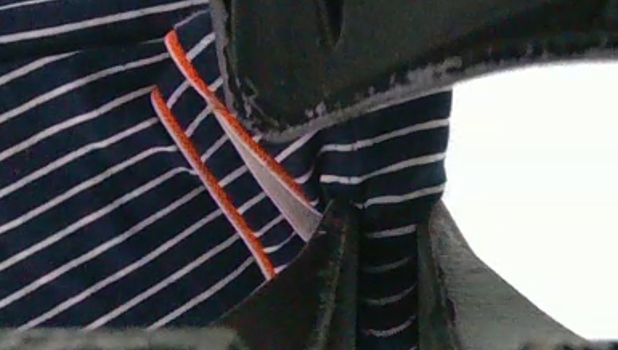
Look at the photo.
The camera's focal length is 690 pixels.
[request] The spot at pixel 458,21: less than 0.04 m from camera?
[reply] No
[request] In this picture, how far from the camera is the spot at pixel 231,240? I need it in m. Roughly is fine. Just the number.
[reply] 0.15
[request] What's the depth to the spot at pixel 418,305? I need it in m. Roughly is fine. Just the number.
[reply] 0.13
